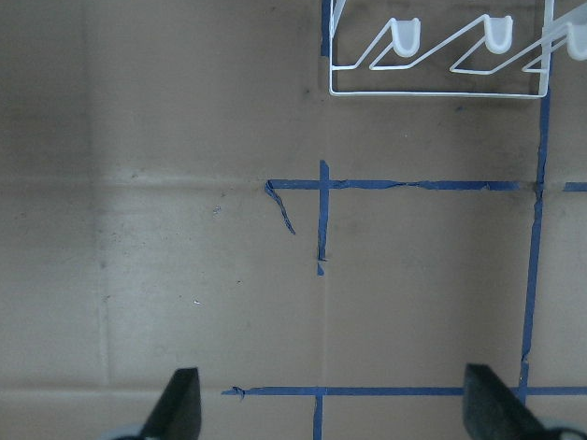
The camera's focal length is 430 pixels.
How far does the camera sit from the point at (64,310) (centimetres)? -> 49.2 centimetres.
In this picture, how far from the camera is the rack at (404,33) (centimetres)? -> 30.0 centimetres.
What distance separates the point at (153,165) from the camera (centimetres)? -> 47.1 centimetres.
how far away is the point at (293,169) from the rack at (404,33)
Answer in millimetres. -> 203 millimetres.
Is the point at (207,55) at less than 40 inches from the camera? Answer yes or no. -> Yes.
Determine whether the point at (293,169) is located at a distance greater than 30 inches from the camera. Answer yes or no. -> No.
